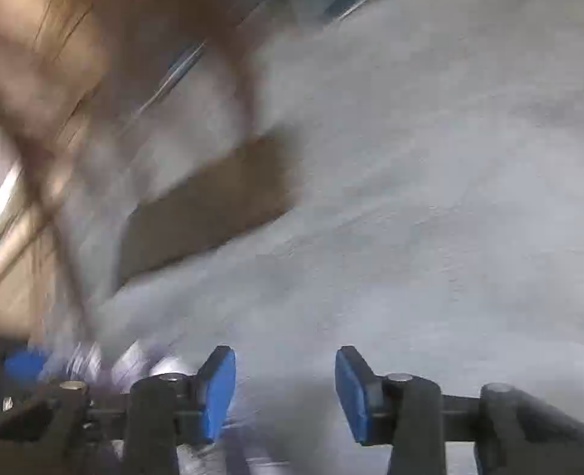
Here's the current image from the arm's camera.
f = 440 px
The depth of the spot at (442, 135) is 216 mm.
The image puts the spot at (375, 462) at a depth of 156 mm.
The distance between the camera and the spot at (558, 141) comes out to 172 mm.
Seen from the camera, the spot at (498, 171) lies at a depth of 185 mm.
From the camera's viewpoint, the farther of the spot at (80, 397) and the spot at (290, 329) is the spot at (290, 329).
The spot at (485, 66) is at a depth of 220 mm.
